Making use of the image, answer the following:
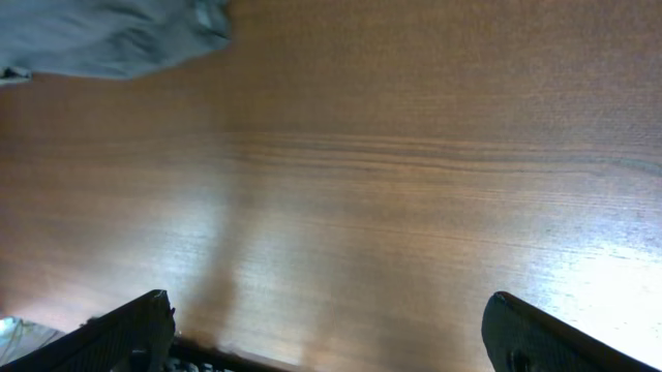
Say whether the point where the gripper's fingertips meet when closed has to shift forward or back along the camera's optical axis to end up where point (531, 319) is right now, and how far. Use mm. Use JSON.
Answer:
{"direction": "back", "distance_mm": 20}

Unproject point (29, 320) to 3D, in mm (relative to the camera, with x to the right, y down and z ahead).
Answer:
(-673, 307, 750)

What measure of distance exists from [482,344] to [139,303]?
38.9cm

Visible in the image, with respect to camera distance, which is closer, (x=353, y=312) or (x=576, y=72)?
(x=576, y=72)

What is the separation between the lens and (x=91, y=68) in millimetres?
451

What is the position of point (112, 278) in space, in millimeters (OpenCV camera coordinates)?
(-380, 165, 585)

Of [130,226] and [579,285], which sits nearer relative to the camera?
[579,285]

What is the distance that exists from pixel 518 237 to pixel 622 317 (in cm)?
11.6

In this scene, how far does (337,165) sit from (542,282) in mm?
234

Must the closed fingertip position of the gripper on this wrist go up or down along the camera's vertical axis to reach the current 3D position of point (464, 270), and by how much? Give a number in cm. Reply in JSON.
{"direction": "down", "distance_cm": 5.5}

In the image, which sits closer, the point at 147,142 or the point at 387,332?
the point at 387,332

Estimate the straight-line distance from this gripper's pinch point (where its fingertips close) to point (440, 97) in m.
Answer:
0.266

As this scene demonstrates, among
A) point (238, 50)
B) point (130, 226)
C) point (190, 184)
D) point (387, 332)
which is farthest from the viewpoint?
point (130, 226)

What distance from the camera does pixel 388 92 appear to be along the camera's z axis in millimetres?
326

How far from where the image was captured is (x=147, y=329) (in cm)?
8.2

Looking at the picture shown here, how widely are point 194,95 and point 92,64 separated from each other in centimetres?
16.7

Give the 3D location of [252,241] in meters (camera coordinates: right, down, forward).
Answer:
(-0.099, 0.075, 0.443)

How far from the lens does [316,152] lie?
1.222 feet

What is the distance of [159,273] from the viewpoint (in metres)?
0.533

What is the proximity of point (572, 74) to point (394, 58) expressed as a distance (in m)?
0.146

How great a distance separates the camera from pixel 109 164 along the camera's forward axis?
1.646ft

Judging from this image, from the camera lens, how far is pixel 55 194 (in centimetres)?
57.4

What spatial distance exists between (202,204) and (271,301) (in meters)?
0.164

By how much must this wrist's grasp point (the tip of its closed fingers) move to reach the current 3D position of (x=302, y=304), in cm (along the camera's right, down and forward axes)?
(-3.4, 12.4, 34.9)

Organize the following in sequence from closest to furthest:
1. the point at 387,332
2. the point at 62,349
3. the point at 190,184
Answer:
the point at 62,349 < the point at 387,332 < the point at 190,184

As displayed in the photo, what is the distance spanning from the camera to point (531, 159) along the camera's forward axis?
0.298 metres

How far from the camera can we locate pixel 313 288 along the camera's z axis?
1.408 ft
